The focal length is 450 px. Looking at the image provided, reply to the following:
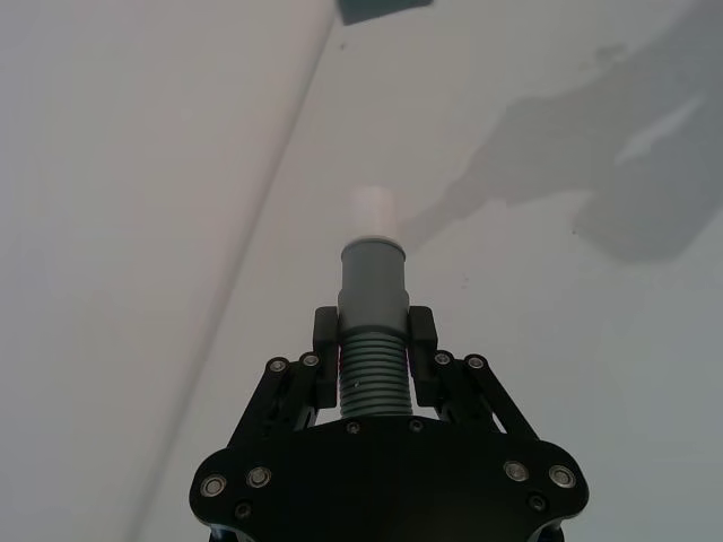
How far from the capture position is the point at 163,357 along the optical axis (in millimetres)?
402

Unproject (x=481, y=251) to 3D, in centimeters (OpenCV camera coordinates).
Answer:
(7.3, -1.3, 26.7)

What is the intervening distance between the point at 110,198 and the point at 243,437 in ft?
1.063

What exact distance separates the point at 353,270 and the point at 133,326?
0.290 metres

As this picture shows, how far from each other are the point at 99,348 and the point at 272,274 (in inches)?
5.95

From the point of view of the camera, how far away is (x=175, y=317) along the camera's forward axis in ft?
1.365

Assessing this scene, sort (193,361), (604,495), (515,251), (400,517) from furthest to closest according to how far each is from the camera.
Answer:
(193,361) → (515,251) → (604,495) → (400,517)

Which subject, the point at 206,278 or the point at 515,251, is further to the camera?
the point at 206,278

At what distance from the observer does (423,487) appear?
9.9 centimetres

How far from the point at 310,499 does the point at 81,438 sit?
0.331 m

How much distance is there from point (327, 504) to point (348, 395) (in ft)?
0.169

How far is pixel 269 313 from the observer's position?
0.353 m

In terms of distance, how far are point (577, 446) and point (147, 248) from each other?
0.366 metres

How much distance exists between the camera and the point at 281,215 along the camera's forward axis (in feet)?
1.355

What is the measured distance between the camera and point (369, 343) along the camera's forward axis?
0.155 metres

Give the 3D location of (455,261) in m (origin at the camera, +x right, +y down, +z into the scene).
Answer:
(0.059, -0.007, 0.274)

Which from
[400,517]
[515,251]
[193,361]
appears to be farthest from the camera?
[193,361]

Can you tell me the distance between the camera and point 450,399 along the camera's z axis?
5.48 inches

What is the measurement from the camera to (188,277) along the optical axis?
430mm

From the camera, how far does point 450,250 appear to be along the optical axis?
0.922 feet

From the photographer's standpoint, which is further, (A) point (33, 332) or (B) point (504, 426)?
(A) point (33, 332)

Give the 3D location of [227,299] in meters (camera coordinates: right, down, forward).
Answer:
(-0.118, 0.024, 0.395)

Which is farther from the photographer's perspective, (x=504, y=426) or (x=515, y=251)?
(x=515, y=251)
